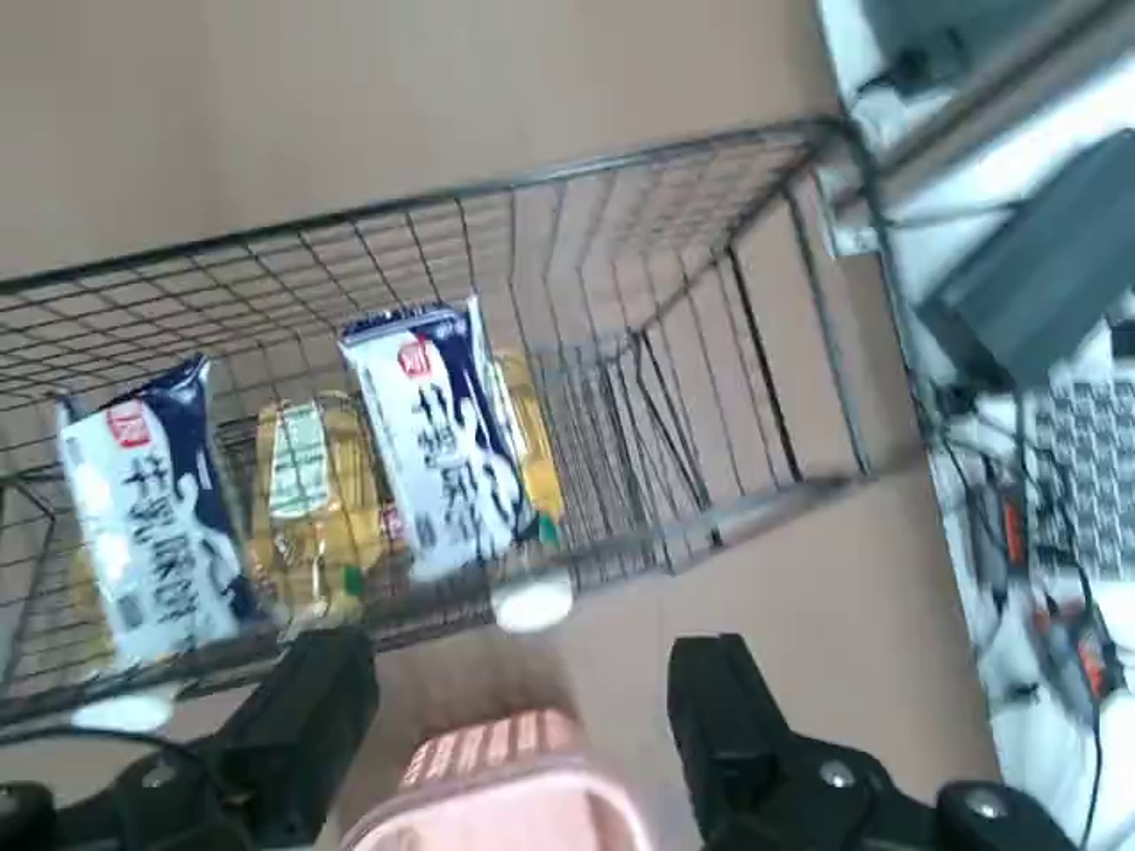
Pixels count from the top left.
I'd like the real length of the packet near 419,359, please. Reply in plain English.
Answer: Taking its longest dimension, the packet near 419,359 measures about 8.6 cm.
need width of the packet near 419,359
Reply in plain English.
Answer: The packet near 419,359 measures 3.8 cm across.
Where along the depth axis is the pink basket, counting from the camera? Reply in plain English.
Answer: In camera coordinates, the pink basket has a depth of 41.3 cm.
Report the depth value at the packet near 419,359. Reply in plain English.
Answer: The packet near 419,359 sits 22.4 cm from the camera.
